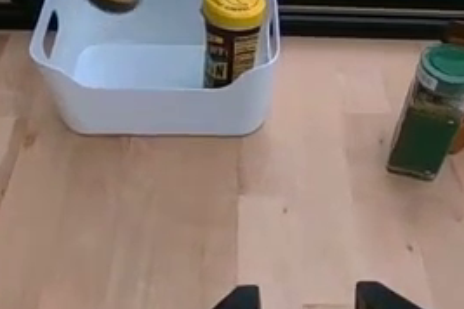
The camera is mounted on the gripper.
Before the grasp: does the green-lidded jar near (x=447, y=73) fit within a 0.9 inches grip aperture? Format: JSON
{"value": false}
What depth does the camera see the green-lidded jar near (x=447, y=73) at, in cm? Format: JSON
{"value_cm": 39.7}
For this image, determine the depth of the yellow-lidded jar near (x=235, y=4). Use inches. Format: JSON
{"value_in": 17.0}
